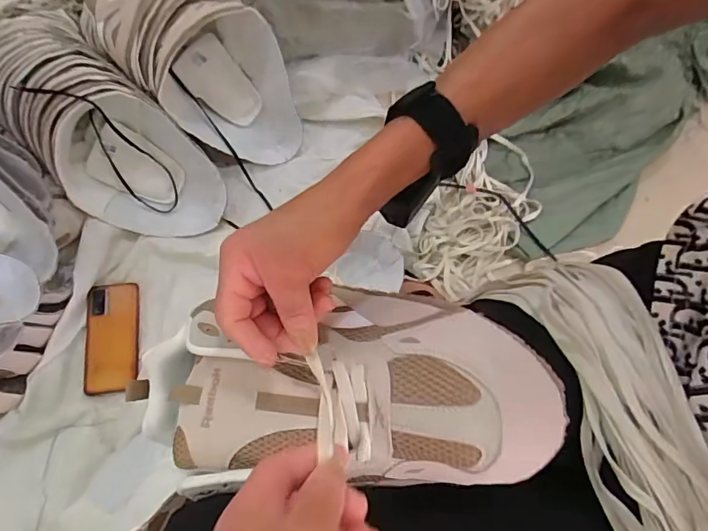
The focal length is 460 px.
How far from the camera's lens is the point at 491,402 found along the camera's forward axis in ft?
0.823

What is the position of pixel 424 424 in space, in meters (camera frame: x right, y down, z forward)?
(0.037, 0.087, 0.256)

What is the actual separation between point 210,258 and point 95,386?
24.8cm

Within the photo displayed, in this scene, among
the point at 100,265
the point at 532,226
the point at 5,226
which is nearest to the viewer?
the point at 5,226

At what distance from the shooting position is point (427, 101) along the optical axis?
0.896 feet

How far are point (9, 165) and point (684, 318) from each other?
2.457ft

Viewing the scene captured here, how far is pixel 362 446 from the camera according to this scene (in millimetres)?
269

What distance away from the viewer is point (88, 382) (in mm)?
622

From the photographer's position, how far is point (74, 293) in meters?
0.649

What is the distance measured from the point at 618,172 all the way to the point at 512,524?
653 millimetres

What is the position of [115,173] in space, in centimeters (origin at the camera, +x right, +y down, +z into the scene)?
(-37.4, -14.4, 68.8)

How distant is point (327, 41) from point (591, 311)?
64.3cm

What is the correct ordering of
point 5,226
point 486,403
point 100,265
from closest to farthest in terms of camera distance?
point 486,403 < point 5,226 < point 100,265

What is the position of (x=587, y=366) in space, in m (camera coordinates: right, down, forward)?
(0.143, 0.064, 0.305)

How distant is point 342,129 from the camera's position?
79.3cm

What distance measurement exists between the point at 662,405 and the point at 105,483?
61.8 cm

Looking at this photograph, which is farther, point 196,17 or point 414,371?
point 196,17

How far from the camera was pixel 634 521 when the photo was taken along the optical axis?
29.1 centimetres

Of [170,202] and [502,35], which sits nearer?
[502,35]

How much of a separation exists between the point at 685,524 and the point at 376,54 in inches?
30.54

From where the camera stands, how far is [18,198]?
22.39 inches

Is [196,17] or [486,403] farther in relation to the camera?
[196,17]

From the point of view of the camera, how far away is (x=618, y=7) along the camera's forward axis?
27.2 cm
